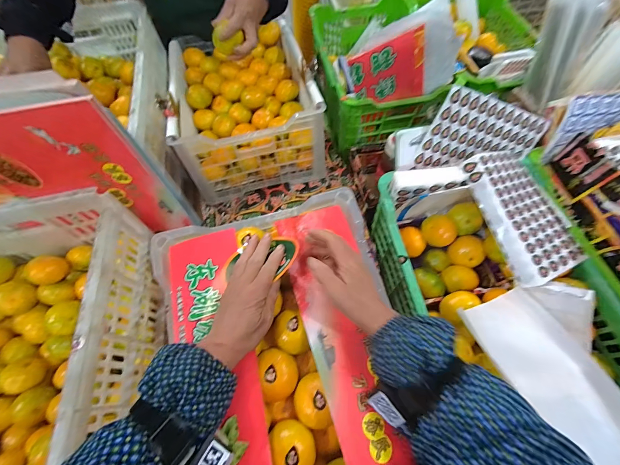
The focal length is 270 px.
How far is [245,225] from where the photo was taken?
0.476 m

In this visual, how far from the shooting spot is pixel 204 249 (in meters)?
0.443

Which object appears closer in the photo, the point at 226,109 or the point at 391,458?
the point at 391,458

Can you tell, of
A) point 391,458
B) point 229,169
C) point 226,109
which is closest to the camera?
point 391,458

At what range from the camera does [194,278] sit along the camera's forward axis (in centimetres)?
42.3

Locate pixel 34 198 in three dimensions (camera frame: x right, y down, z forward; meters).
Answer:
(-0.482, -0.059, 0.472)

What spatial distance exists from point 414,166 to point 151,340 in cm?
61.5

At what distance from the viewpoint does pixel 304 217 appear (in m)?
0.456

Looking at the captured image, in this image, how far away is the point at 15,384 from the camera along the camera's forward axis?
0.505 meters

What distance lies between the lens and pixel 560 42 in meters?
0.509

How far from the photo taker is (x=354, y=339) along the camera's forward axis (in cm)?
37.9

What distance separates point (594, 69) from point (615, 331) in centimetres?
55.5

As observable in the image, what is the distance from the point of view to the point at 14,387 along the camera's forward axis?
0.505m

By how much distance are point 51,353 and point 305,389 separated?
1.765ft

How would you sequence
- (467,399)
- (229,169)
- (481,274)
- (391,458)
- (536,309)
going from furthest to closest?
(229,169), (481,274), (536,309), (391,458), (467,399)

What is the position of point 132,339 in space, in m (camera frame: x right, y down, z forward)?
(-0.307, 0.184, 0.466)

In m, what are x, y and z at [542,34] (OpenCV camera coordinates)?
(0.460, -0.392, 0.537)

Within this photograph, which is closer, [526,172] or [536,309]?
[536,309]

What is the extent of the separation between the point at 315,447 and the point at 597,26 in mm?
823

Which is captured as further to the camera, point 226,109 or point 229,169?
point 226,109

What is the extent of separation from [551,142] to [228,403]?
720 mm

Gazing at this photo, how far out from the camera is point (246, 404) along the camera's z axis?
35.3 cm

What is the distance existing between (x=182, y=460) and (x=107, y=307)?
0.264 m
